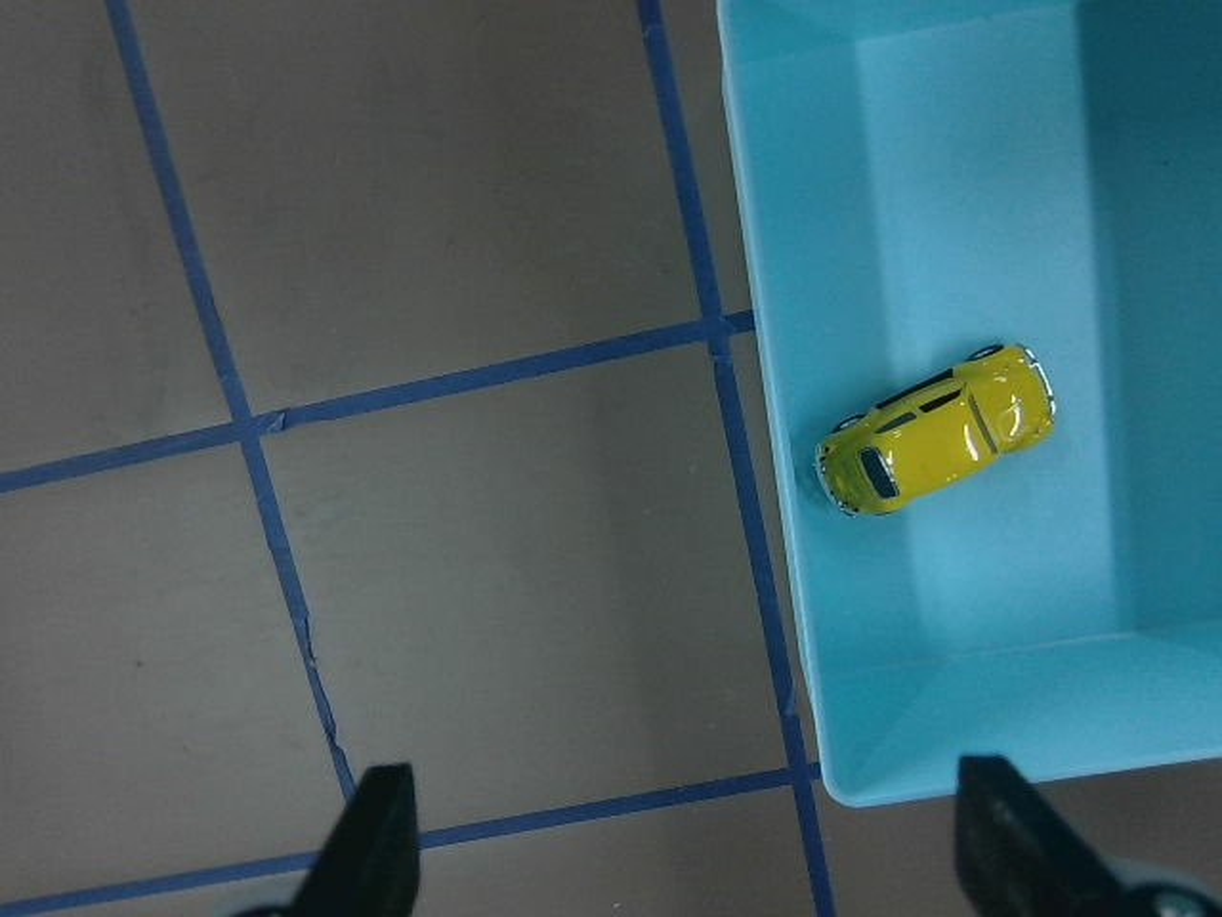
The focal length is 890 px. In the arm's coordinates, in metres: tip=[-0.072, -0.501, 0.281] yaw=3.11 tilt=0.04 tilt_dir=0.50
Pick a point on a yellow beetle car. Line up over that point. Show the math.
Yellow beetle car: at (940, 430)
Going straight down, the gripper lands at: (661, 497)
Gap right in the image: about 0.125 m
Gap up in the image: about 0.036 m
Image right, in the arm's axes = (cos(yaw), sin(yaw)) = (cos(3.11), sin(3.11)) = (-1.000, 0.032)
Image up, in the arm's axes = (-sin(yaw), cos(yaw)) = (-0.032, -1.000)
Move = gap right * image right + gap up * image up = 0.125 * (-1.000, 0.032) + 0.036 * (-0.032, -1.000) = (-0.126, -0.032) m
Target = tip + move = (-0.072, -0.501) + (-0.126, -0.032) = (-0.198, -0.533) m
Length of the move = sqrt((-0.126)^2 + (-0.032)^2) = 0.130 m
Lined up already (within 0.02 m)? 0.130 >= 0.02, so no
